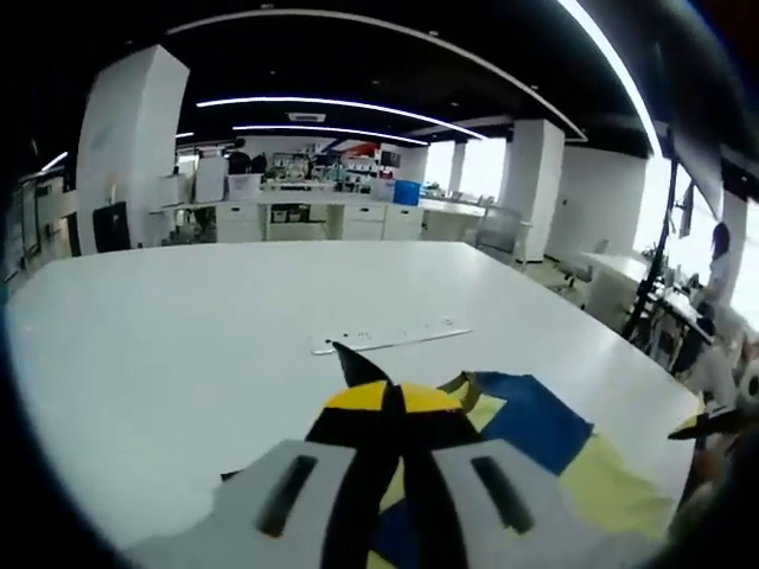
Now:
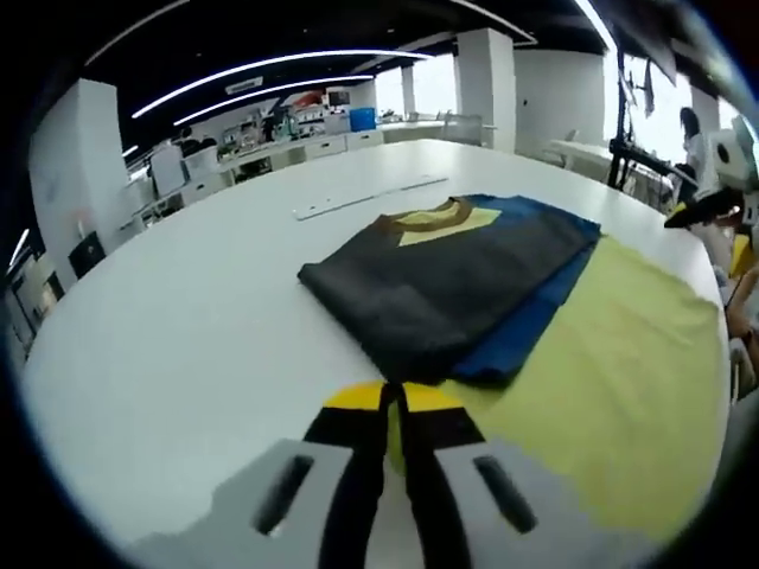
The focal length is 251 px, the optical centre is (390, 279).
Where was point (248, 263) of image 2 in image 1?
[255, 394]
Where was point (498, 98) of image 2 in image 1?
[540, 195]
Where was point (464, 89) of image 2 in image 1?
[510, 177]
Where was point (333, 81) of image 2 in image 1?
[390, 138]
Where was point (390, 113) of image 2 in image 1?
[435, 186]
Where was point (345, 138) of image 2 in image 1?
[386, 207]
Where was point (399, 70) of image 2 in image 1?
[452, 144]
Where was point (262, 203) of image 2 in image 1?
[282, 296]
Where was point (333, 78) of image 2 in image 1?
[390, 136]
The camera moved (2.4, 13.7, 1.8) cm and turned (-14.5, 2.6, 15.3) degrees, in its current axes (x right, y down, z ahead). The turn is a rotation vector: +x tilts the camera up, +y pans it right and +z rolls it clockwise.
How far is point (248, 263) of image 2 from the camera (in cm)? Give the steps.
In image 1: (255, 394)
Lens distortion: too large to triangulate
Estimated depth ≈ 26.4 cm
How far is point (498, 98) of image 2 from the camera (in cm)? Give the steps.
In image 1: (540, 195)
Lens distortion: too large to triangulate
Estimated depth ≈ 306.8 cm
